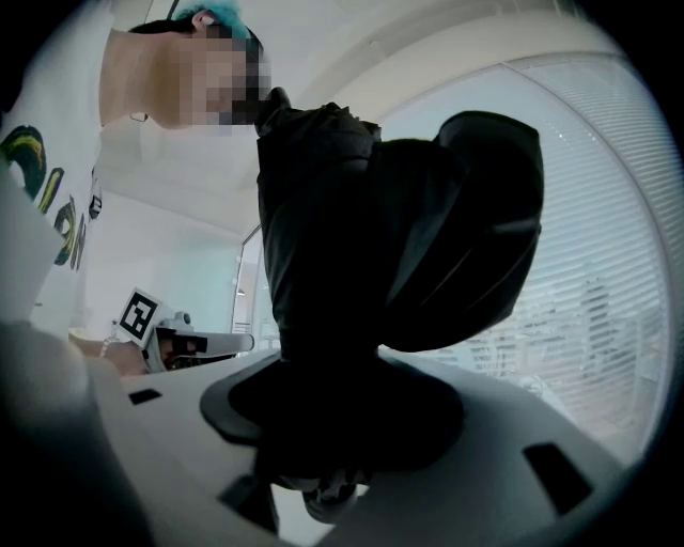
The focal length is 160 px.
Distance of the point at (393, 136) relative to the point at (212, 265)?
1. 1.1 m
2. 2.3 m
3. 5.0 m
2. 2.3 m
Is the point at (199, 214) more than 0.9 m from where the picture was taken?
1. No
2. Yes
2. Yes
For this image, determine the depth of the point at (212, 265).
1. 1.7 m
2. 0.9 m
1. 1.7 m
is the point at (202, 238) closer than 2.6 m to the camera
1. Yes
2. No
1. Yes
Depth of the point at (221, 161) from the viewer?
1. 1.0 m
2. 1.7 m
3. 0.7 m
2. 1.7 m
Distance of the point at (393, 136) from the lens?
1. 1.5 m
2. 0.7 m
2. 0.7 m
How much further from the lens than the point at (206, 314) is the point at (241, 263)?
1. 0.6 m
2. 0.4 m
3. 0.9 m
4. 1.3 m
2. 0.4 m
